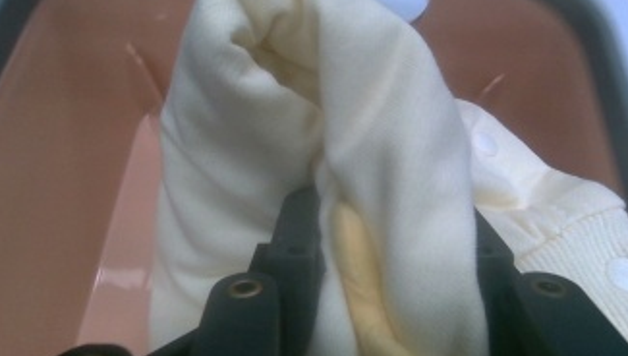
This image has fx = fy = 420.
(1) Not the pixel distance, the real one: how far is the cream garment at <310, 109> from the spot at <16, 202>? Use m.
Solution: 0.102
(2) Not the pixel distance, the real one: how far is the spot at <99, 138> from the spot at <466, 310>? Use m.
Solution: 0.162
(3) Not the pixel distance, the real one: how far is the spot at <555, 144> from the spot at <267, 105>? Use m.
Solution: 0.111
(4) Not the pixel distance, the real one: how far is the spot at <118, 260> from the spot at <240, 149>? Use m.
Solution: 0.106
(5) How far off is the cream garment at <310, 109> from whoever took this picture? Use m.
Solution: 0.104
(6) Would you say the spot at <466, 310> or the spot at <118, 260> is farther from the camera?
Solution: spot at <118, 260>
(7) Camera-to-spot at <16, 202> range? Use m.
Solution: 0.136
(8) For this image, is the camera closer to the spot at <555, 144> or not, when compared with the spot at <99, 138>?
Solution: Yes
